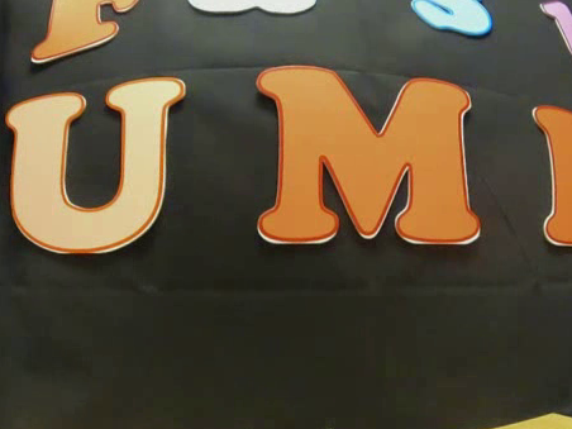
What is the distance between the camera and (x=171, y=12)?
61.8cm

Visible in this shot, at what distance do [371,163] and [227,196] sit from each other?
0.21 metres

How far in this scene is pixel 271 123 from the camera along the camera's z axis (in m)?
0.58

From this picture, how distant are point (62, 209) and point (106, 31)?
14.73 inches

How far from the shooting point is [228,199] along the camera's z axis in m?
0.56

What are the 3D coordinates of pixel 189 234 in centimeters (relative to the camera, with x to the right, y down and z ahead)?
(-13.2, 3.0, 54.3)

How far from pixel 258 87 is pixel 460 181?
34.6 cm

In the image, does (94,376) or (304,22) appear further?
(304,22)

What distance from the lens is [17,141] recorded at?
536mm

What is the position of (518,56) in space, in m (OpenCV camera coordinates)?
(0.478, -0.383, 0.670)

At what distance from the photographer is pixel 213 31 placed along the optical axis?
61.0cm

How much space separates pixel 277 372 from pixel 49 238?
1.319 ft

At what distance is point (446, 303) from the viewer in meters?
0.59

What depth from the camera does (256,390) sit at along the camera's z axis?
1.731 feet

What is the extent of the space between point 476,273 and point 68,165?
0.66 m

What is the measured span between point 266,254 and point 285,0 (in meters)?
0.51

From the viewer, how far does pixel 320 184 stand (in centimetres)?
56.9

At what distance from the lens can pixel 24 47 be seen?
57.5 cm

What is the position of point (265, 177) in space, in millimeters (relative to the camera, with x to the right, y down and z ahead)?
(-28, -59, 568)
